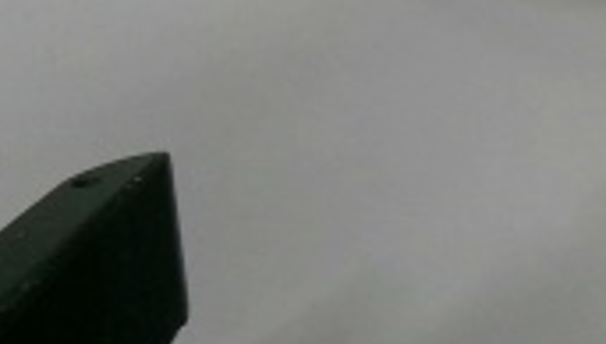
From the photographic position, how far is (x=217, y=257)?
14.1cm

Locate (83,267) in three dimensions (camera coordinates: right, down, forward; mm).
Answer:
(-20, 9, 76)

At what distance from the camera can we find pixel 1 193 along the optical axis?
0.152 m

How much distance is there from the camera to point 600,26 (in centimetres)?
15.9

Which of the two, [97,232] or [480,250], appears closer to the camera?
[97,232]

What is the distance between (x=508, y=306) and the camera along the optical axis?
131mm

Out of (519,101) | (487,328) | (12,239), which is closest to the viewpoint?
(12,239)

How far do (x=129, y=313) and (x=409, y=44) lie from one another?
0.315 feet

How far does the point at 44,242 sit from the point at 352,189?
0.254 feet

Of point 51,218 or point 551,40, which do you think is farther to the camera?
point 551,40

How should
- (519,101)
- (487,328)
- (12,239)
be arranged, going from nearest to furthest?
1. (12,239)
2. (487,328)
3. (519,101)

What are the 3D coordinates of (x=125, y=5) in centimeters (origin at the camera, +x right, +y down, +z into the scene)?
(-3.7, -3.6, 17.4)

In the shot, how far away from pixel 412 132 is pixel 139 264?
7.5cm

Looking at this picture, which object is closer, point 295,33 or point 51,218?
point 51,218

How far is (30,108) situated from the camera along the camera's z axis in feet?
0.530

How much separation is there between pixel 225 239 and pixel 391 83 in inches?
1.80

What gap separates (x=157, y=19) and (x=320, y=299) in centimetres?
7.3

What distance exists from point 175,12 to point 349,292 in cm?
7.5

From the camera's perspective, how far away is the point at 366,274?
0.446 feet

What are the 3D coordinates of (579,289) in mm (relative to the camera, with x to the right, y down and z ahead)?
(49, 21, 131)

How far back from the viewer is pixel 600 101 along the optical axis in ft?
0.491

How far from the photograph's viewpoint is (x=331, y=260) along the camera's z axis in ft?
0.453

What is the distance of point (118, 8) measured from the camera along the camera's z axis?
0.174m
